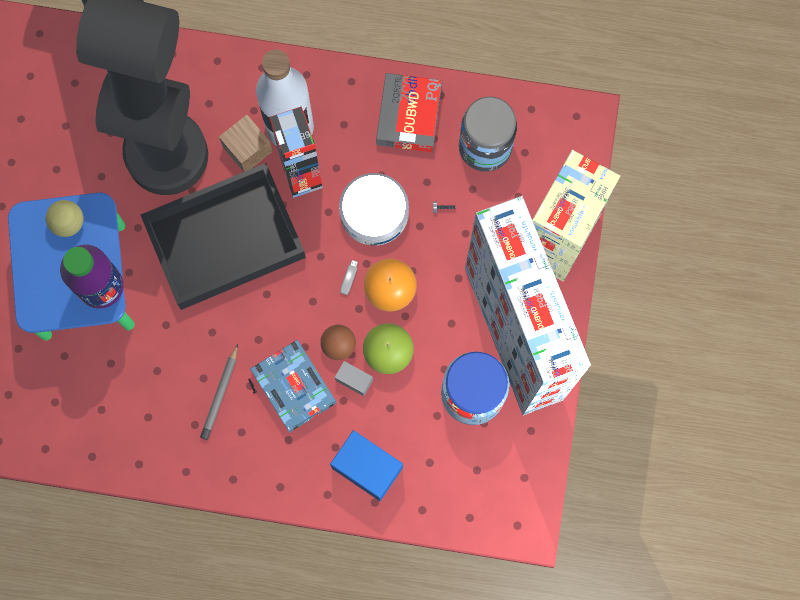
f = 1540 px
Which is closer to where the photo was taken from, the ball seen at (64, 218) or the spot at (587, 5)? The ball seen at (64, 218).
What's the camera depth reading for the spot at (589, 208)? 1.72 metres.
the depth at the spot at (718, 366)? 2.72 metres.
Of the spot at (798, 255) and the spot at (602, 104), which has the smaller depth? The spot at (602, 104).
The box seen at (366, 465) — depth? 1.78 metres.
